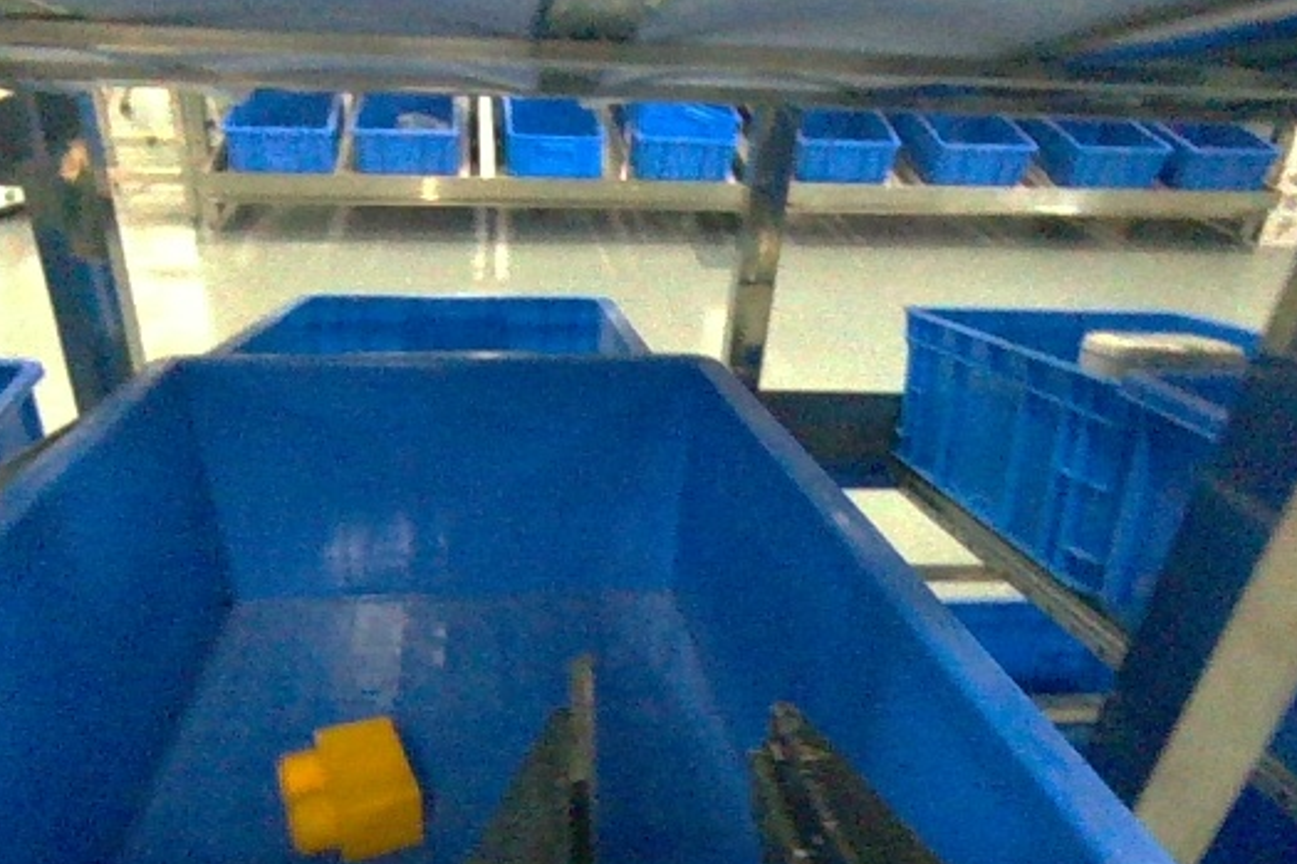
Tell me the width of the yellow block in the real world. [centimetres] Reply in plain English.

Probably around 6 cm.

Give the depth of the yellow block relative to the camera. [centimetres] Reply in plain English.

Looks like 46 cm.

